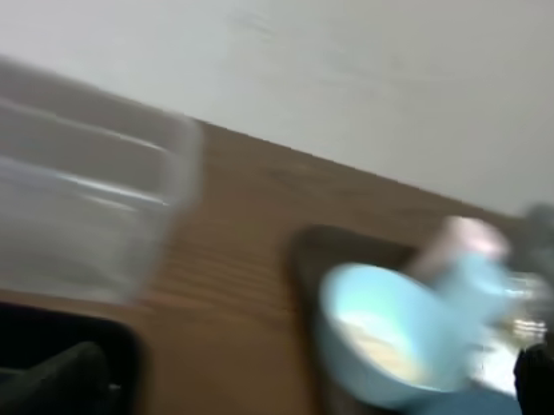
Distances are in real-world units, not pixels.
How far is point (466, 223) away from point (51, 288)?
36.1 centimetres

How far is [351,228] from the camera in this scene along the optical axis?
51.2 cm

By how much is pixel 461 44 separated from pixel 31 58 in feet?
1.810

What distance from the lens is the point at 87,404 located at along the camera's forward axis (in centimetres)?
8.8

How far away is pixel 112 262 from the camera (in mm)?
279

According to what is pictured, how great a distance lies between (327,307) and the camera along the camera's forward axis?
319 mm

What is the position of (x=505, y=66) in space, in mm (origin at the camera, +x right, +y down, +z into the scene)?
(340, -211, 618)

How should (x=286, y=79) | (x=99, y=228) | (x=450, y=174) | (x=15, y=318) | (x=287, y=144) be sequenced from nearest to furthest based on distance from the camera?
(x=15, y=318) → (x=99, y=228) → (x=286, y=79) → (x=287, y=144) → (x=450, y=174)

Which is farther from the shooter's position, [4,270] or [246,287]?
[246,287]

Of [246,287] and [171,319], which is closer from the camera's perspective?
[171,319]

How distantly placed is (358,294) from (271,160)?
0.263 metres

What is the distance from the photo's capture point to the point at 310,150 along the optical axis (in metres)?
0.649

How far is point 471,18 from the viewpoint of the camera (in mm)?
573

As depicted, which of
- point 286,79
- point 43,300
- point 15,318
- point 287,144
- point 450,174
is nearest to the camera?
point 15,318

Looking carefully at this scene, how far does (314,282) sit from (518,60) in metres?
0.486

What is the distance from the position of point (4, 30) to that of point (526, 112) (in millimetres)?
726

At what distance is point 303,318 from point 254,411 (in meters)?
0.100

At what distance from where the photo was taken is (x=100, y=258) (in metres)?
0.274

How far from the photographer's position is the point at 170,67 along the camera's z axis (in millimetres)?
559

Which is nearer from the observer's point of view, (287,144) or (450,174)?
(287,144)

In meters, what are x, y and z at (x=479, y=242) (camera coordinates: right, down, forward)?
(0.198, 0.034, 0.405)

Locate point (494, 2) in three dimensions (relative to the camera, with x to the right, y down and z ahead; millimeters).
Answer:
(296, -280, 565)

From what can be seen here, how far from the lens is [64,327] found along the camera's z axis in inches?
9.14
